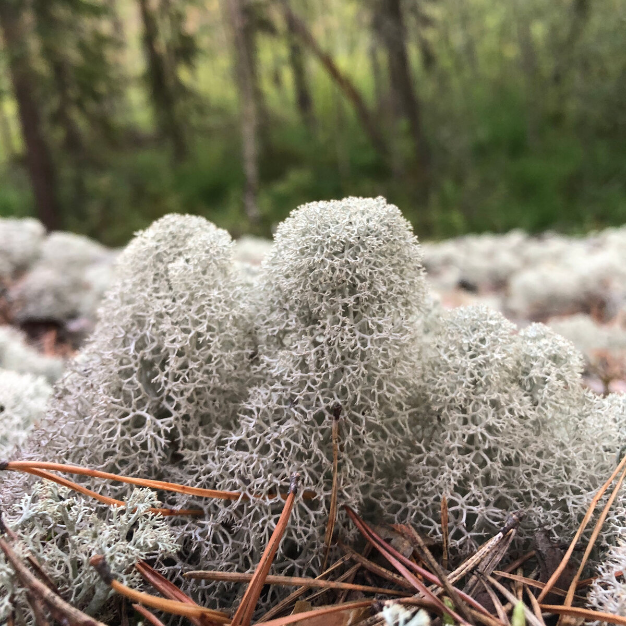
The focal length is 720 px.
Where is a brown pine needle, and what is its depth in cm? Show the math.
Position in the image: (289, 581)
Opposite edges: (185, 574), (407, 594)
Size in pixels = √((407 - 185)² + (594 - 574)²) = 223 px
Physical size ≈ 4.2 cm
Depth = focal length × physical size / size in pixels = 720 × 4.2 / 223 = 13.6 cm
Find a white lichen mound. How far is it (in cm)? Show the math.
Position in the image: (323, 376)
Opposite edges: (276, 570), (373, 201)
Size in pixels = √((373 - 276)² + (570 - 201)²) = 382 px
Physical size ≈ 7.8 cm
Depth = focal length × physical size / size in pixels = 720 × 7.8 / 382 = 14.7 cm
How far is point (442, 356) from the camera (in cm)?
15.5
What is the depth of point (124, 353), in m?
0.16
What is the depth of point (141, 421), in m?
0.16
